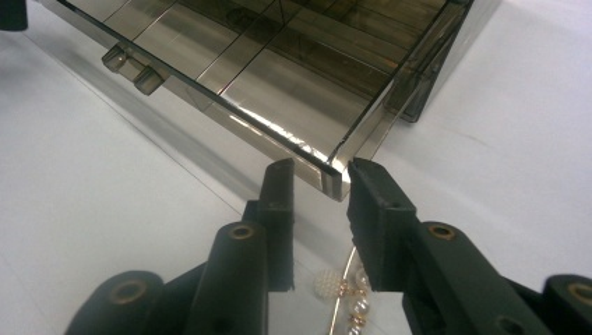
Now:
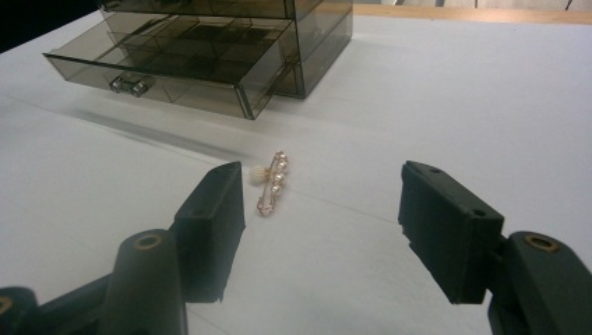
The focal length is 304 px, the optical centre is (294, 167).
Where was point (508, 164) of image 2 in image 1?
out of view
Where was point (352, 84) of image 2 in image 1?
[496, 107]
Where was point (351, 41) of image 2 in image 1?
[501, 4]
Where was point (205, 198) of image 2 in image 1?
on the gripper
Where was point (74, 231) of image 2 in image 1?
[46, 298]
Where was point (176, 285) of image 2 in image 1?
on the gripper
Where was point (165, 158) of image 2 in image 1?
[183, 188]
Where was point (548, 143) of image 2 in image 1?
out of view
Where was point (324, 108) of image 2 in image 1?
[443, 150]
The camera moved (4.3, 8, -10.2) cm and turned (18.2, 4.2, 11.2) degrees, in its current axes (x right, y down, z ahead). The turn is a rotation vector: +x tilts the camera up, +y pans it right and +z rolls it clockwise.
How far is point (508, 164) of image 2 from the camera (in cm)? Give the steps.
Same point in image 1: out of view, so can't triangulate
Depth by eye ≈ 19.5 cm
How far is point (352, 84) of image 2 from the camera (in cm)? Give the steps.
Same point in image 1: (496, 107)
Lens distortion: small
Corrected for the turn = (496, 107) rotated by (-18.2, -4.2, -11.2) degrees = (455, 171)
Disparity in x = 455 − 352 = 103 px
Pixels from centre = 455 − 294 = 161 px
Depth = (focal length × move right − pixels from centre × move ahead) ÷ disparity = (304 × 4.3 − 161 × (-10.2)) ÷ 103 = (1307.2 − (-1642.2)) ÷ 103 = 2949.4 ÷ 103 = 28.6 cm
